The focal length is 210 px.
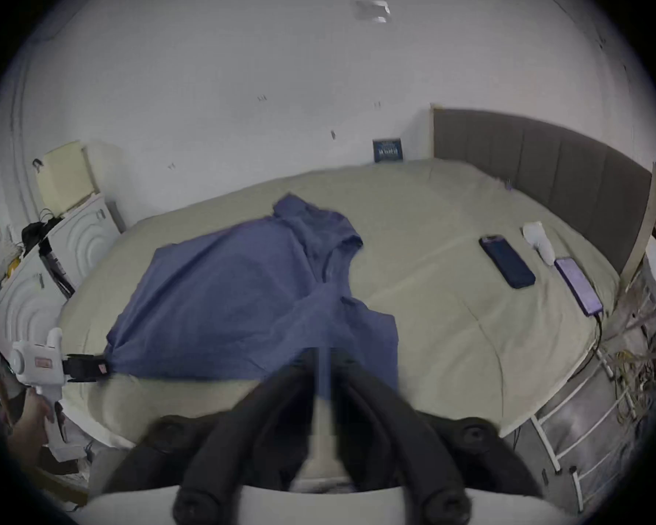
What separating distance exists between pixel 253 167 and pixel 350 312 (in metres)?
1.068

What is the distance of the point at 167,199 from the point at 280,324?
1314mm

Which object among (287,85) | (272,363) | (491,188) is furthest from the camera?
(287,85)

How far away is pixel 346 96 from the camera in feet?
2.867

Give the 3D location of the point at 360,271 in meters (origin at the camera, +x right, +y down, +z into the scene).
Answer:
(0.058, 0.015, 0.369)

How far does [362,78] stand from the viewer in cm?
81.8

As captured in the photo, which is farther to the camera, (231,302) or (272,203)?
(272,203)

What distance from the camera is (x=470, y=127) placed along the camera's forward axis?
2.123 ft

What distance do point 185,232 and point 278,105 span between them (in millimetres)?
783

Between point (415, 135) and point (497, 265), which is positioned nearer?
point (497, 265)

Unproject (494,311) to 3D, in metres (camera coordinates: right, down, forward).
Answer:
(0.261, 0.077, 0.254)

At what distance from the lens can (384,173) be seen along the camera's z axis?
821mm

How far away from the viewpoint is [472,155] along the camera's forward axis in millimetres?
697

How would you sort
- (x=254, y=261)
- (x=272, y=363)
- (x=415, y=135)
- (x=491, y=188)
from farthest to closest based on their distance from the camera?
(x=415, y=135) → (x=491, y=188) → (x=254, y=261) → (x=272, y=363)

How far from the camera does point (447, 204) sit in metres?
0.514

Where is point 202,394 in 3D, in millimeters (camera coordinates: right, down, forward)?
(-170, 181, 214)

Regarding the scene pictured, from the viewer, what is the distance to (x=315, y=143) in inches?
39.99

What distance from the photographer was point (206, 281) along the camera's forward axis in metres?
0.392

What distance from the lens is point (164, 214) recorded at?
1.023m

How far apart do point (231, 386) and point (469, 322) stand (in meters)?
0.342

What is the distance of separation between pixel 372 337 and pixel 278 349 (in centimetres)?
12.4

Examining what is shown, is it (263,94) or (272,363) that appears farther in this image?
(263,94)

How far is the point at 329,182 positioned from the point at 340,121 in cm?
44.6
